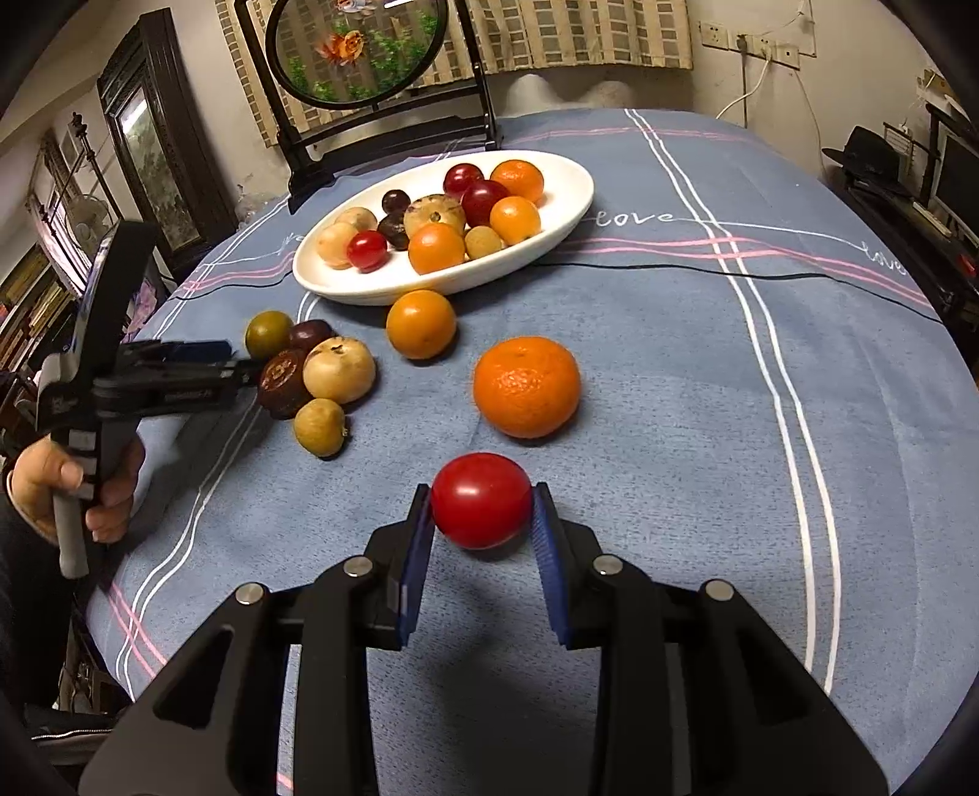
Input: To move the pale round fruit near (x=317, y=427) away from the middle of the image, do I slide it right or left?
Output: left
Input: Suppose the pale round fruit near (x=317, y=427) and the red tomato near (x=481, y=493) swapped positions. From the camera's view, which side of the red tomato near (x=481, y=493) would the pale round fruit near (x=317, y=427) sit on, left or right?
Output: right
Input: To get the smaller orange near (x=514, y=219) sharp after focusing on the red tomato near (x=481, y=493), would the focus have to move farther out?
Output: yes
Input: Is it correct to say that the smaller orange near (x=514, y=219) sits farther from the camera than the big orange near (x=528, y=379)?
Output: yes
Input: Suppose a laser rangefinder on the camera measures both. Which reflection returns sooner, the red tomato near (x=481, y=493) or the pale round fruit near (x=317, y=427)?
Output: the red tomato
